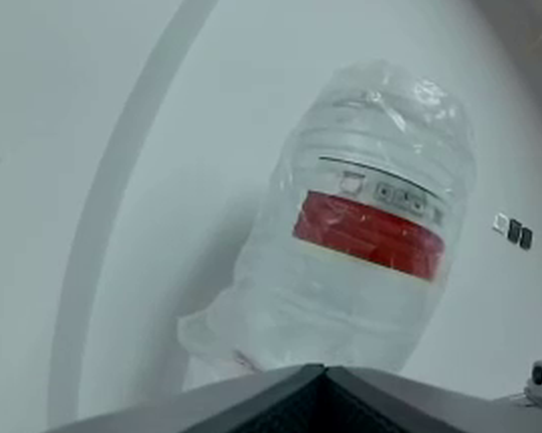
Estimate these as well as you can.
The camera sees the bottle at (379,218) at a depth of 32 cm.
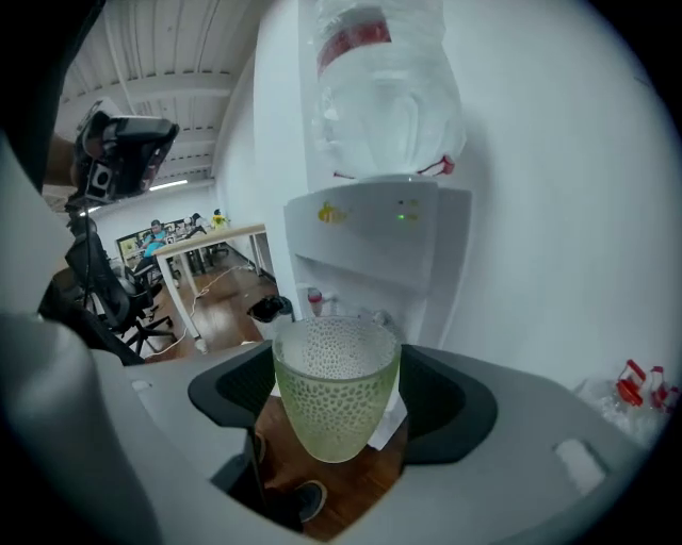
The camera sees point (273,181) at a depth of 67 cm.
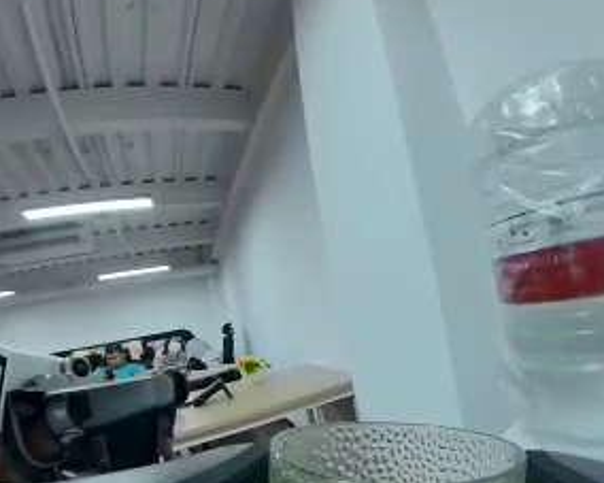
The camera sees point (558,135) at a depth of 25 cm.
